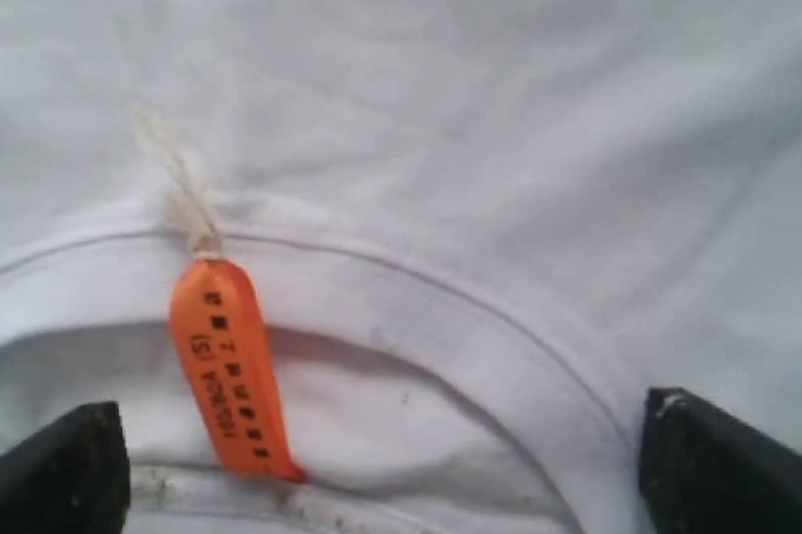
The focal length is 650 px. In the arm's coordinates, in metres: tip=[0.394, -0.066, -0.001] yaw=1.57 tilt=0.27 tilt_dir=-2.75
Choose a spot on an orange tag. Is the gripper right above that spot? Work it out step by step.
Orange tag: pixel (217, 324)
Going straight down, the gripper lands at: (389, 416)
Offset right in the image ≈ -0.031 m
Offset up in the image ≈ 0.021 m
Image right, in the arm's axes = (cos(yaw), sin(yaw)) = (cos(1.57), sin(1.57)) = (0.001, 1.000)
Image up, in the arm's axes = (-sin(yaw), cos(yaw)) = (-1.000, 0.001)
Move = offset right * image right + offset up * image up = -0.031 * (0.001, 1.000) + 0.021 * (-1.000, 0.001) = (-0.021, -0.031) m
Target = tip + move = (0.394, -0.066) + (-0.021, -0.031) = (0.373, -0.097) m
Distance to move = sqrt((-0.021)^2 + (-0.031)^2) = 0.037 m
Lined up (within 0.02 m)? 0.037 >= 0.02, so no
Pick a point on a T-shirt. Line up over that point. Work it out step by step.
T-shirt: pixel (510, 201)
Going straight down, the gripper lands at: (389, 416)
Offset right in the image ≈ 0.024 m
Offset up in the image ≈ 0.044 m
Image right, in the arm's axes = (cos(yaw), sin(yaw)) = (cos(1.57), sin(1.57)) = (0.001, 1.000)
Image up, in the arm's axes = (-sin(yaw), cos(yaw)) = (-1.000, 0.001)
Move = offset right * image right + offset up * image up = 0.024 * (0.001, 1.000) + 0.044 * (-1.000, 0.001) = (-0.044, 0.024) m
Target = tip + move = (0.394, -0.066) + (-0.044, 0.024) = (0.350, -0.042) m
Distance to move = sqrt((-0.044)^2 + 0.024^2) = 0.050 m
Lined up to begin with (within 0.02 m)? 0.050 >= 0.02, so no
